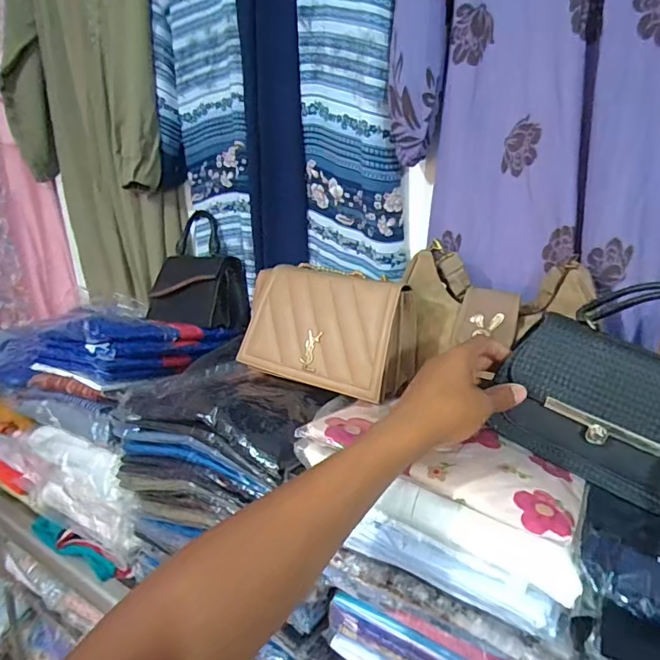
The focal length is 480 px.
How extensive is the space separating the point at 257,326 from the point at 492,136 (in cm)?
38.3

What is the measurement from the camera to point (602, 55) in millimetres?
496

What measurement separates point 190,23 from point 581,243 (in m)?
0.752

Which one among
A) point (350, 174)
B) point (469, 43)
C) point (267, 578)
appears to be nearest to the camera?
point (267, 578)

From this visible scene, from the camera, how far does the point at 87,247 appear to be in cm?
121.1

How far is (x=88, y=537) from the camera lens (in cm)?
79.3

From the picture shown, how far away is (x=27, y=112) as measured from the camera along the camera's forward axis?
1.191 metres

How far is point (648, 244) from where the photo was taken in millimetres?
520

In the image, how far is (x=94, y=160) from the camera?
108.5cm

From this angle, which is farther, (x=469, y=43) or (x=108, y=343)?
(x=108, y=343)

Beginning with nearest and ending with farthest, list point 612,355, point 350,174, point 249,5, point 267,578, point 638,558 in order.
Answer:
1. point 267,578
2. point 638,558
3. point 612,355
4. point 350,174
5. point 249,5

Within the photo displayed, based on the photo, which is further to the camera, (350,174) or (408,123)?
(350,174)

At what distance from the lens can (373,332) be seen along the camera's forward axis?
547 millimetres

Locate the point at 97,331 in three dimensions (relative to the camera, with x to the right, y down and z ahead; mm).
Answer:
(-340, 3, 700)

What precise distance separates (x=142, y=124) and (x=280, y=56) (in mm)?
308

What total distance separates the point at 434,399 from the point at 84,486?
584 mm

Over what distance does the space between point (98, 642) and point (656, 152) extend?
62.5 cm

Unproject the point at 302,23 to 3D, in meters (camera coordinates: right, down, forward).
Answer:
(-0.040, -0.455, 0.711)

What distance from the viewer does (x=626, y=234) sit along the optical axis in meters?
0.526

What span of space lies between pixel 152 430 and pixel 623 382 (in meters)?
0.518

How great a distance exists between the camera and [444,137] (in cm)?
62.3

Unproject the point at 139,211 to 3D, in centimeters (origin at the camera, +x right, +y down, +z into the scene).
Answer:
(-39.7, -24.8, 100.3)
